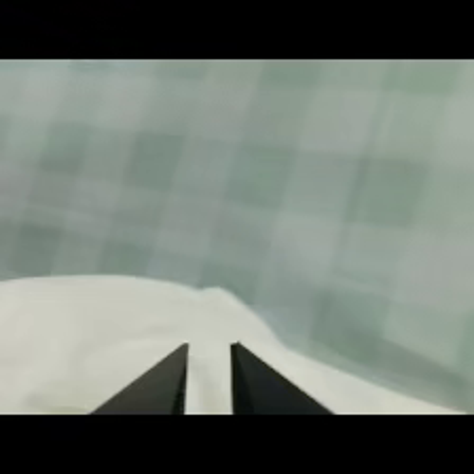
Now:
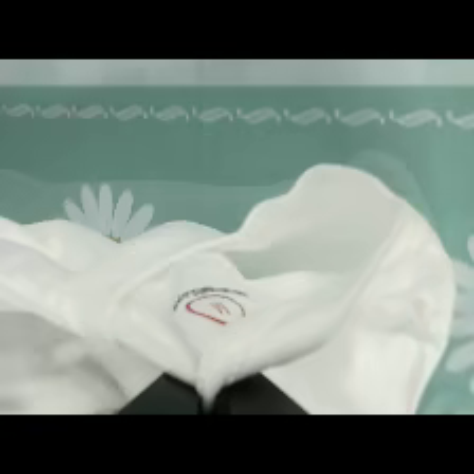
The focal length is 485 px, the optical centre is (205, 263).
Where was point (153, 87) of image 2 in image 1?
out of view
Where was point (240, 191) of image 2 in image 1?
out of view
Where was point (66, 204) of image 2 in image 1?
out of view
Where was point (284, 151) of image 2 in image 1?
out of view
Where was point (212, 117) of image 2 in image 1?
out of view
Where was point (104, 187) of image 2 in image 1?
out of view
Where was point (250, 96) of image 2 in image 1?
out of view
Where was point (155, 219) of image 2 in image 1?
out of view
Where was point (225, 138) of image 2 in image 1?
out of view
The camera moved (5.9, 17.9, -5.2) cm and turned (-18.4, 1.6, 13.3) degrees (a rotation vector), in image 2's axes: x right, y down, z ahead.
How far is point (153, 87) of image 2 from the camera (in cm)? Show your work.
Same point in image 1: out of view, so can't triangulate
Depth ≈ 38.4 cm
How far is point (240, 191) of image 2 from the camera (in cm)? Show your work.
Same point in image 1: out of view, so can't triangulate
Depth ≈ 37.9 cm
